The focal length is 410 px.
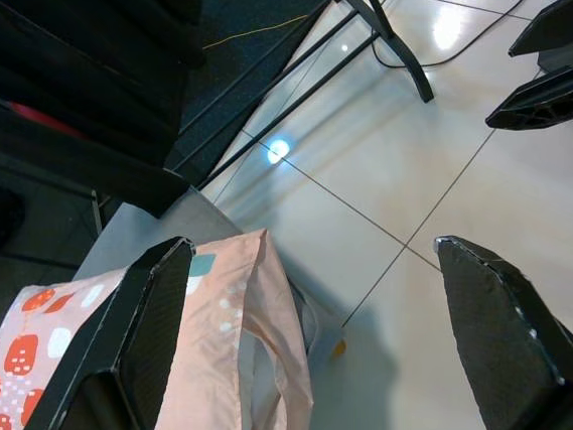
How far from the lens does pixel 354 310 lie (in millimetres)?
873

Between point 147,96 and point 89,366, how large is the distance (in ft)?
2.686

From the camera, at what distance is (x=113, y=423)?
73 mm

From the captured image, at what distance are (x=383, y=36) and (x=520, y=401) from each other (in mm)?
873

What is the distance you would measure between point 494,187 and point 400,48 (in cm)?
33.6

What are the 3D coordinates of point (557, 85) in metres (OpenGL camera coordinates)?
(0.159, 0.077, -0.240)

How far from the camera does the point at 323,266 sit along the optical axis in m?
0.914

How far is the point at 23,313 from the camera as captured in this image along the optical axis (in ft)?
2.174

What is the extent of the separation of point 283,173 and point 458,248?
0.971m

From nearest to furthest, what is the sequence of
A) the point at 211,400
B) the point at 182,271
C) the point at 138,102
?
the point at 182,271 < the point at 211,400 < the point at 138,102

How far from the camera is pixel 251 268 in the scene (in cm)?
51.7

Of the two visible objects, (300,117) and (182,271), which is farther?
(300,117)

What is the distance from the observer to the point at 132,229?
83.6cm

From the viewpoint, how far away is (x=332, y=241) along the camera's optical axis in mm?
927

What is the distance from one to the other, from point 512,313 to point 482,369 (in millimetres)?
20

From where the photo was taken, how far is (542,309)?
0.077 m

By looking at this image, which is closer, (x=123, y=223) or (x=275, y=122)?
(x=123, y=223)

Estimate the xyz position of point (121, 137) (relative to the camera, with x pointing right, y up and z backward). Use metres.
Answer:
(-0.316, 0.148, -0.776)

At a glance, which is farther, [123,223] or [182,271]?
[123,223]

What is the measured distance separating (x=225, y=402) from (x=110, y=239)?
1.754 feet

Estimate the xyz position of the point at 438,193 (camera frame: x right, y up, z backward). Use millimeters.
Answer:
(311, 44, -848)

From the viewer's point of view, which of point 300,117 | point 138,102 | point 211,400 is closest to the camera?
point 211,400

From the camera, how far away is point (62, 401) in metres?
0.064
